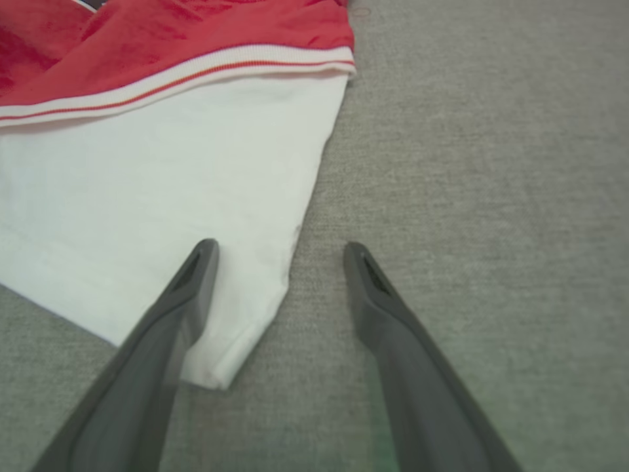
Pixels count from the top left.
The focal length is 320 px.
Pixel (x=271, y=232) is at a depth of 0.104 m.
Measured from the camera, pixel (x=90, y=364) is 0.084 m away.
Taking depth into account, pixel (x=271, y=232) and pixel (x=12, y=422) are 0.090 m apart.
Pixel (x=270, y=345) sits 0.086 m from the camera.
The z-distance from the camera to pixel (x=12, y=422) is 0.077 m.
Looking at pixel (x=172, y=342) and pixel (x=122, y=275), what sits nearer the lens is pixel (x=172, y=342).
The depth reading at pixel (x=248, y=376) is 0.082 m.
